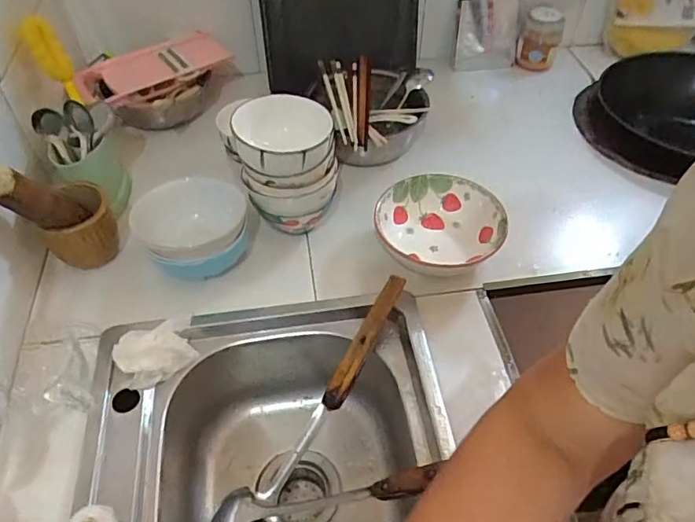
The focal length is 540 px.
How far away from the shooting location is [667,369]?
27.5cm

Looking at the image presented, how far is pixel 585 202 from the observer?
1.046m

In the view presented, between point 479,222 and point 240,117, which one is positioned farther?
point 479,222

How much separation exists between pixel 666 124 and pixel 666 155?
96mm

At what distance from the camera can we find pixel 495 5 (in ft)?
3.238

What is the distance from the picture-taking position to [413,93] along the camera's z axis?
898 millimetres

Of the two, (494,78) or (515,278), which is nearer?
(515,278)

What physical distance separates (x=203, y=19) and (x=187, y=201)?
1.577ft

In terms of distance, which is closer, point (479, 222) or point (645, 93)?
point (479, 222)

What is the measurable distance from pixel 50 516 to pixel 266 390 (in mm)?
302

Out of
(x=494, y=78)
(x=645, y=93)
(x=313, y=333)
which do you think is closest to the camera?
(x=313, y=333)

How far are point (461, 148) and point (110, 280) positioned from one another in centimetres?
63.2

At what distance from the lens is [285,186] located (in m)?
0.683

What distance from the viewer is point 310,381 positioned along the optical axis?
0.771 metres

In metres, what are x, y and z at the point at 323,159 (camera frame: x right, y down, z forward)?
(-0.030, -0.126, 0.671)

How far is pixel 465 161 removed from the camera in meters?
0.989

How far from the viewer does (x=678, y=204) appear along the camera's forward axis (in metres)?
0.259

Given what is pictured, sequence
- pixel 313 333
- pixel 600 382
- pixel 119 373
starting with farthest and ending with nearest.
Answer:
pixel 313 333 > pixel 119 373 > pixel 600 382

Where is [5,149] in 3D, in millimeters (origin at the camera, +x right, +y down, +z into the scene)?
(-447, -146, 707)

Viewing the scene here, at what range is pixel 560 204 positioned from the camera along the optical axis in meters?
1.040

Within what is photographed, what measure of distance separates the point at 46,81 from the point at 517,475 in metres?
0.788

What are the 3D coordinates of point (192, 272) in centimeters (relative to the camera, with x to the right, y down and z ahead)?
(-20.0, 1.5, 69.4)

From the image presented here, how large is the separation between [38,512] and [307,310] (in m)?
0.355
